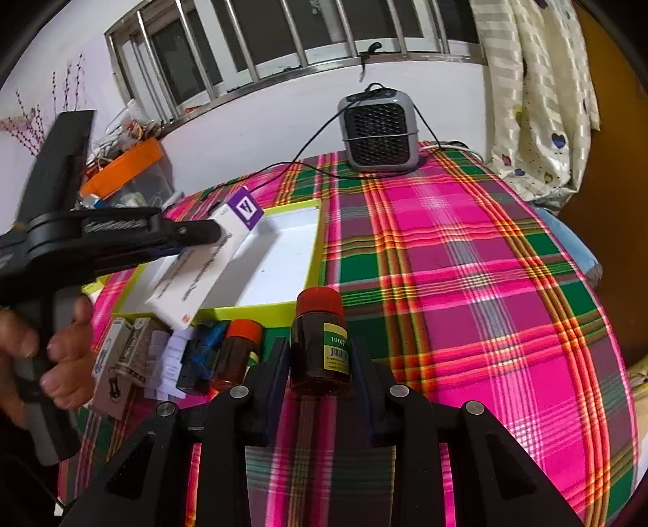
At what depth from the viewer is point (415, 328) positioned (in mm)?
175

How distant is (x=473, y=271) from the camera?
0.19 m

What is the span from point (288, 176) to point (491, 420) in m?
0.49

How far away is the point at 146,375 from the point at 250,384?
18.9 cm

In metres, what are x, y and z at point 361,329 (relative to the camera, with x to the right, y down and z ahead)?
(0.030, 0.039, 0.188)

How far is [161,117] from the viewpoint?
23.82 inches

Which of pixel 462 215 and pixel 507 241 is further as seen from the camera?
pixel 462 215

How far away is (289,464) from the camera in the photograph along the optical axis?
12.8cm

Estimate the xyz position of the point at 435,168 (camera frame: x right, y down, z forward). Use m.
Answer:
(0.184, -0.178, 0.348)

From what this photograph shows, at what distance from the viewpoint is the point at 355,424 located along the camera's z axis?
13.9 centimetres

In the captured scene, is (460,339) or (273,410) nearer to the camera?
(273,410)

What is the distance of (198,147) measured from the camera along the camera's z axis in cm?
63.5

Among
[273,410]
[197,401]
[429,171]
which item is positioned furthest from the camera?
[429,171]

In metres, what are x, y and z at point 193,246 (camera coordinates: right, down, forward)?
(-0.095, -0.024, 0.166)

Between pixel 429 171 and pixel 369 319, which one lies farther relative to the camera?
pixel 429 171

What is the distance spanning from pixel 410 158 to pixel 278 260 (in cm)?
25.1

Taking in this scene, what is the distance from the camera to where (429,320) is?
6.93 inches

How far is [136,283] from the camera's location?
0.960 feet

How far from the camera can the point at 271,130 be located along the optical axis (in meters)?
0.62

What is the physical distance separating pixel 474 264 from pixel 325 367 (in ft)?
0.57

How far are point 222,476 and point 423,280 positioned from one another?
0.662 ft

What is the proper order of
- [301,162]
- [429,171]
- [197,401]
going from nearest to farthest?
1. [197,401]
2. [429,171]
3. [301,162]

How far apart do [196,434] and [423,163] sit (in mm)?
450
